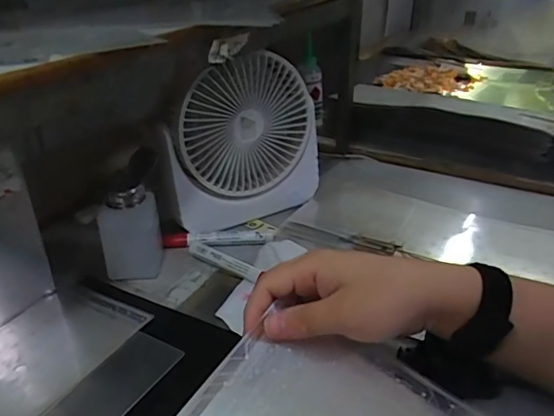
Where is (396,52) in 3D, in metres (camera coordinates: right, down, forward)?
(0.412, -0.538, 1.713)

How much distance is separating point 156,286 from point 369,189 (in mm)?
321

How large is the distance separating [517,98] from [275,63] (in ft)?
3.521

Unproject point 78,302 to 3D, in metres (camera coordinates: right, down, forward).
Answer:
(-0.196, 0.093, 0.492)

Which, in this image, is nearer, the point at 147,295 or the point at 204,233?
the point at 147,295

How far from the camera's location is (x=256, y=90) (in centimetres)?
55.7

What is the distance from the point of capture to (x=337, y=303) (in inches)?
13.02

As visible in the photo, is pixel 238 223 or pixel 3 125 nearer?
pixel 3 125

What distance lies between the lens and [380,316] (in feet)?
1.078

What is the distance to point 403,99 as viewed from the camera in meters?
0.882

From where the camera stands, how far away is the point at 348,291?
330 mm

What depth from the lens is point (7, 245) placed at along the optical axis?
17.36 inches

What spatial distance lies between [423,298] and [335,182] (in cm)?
39.7

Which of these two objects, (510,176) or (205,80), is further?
(510,176)

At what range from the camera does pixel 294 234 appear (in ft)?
1.946

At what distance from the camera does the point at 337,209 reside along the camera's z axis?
642mm

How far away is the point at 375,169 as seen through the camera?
760mm

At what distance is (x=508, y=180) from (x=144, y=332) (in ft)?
1.847

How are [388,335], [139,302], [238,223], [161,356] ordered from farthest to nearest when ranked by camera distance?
1. [238,223]
2. [139,302]
3. [161,356]
4. [388,335]

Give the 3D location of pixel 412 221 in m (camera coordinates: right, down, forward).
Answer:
(0.163, 0.017, 0.598)

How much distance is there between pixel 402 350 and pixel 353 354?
0.051 metres

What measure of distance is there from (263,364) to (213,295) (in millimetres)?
178

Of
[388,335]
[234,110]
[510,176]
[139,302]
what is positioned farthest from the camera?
[510,176]
